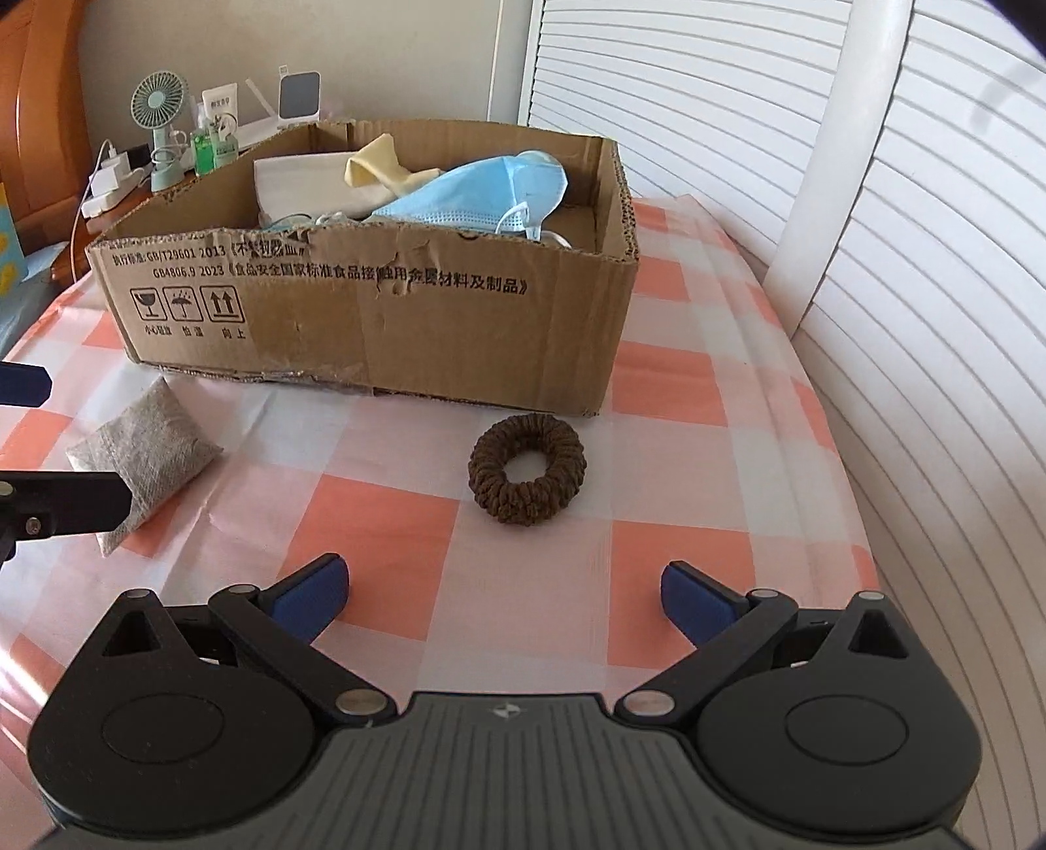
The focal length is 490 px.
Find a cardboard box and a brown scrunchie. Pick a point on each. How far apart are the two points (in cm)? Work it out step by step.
Cardboard box: at (390, 305), depth ~ 17.2 cm
Brown scrunchie: at (524, 503), depth ~ 16.6 cm
Difference in the image plane ~ 8.7 cm
Depth difference = 17.2 - 16.6 = 0.6 cm
Distance = sqrt(difference in the image plane**2 + depth difference**2) = sqrt(8.7**2 + 0.6**2) = 8.7 cm
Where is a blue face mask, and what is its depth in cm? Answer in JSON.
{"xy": [503, 193], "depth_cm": 27.2}
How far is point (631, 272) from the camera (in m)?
0.152
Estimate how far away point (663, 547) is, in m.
0.168
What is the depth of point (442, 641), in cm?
14.3
